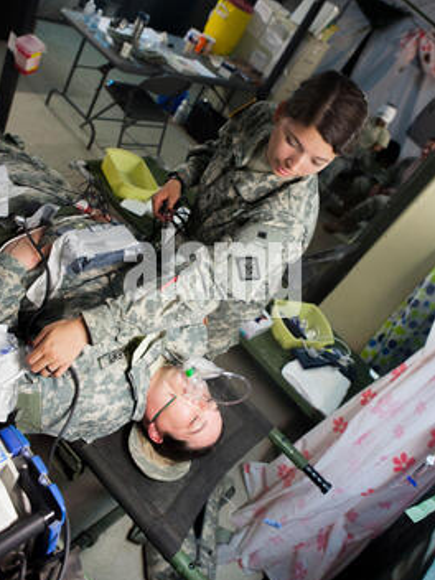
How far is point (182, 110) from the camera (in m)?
4.66
